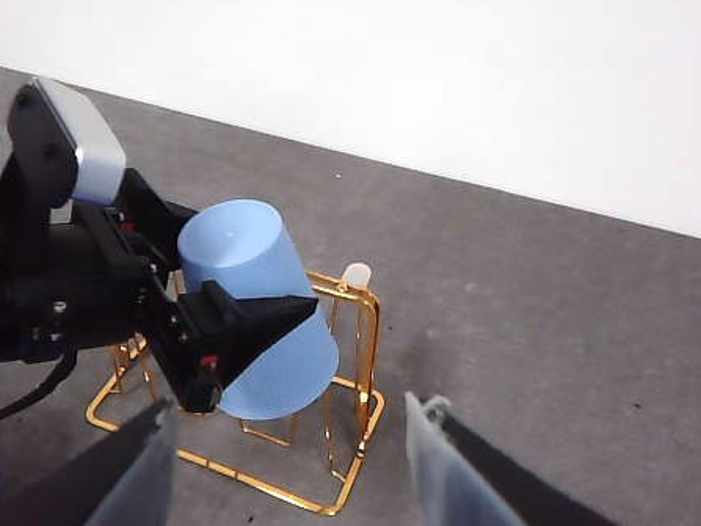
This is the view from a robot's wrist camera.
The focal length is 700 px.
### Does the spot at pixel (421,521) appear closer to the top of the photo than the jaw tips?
nope

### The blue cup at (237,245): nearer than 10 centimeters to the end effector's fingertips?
nope

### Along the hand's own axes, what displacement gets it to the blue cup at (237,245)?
left: 3.1 centimeters; down: 3.1 centimeters; forward: 20.3 centimeters

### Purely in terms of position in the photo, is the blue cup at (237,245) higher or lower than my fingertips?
higher

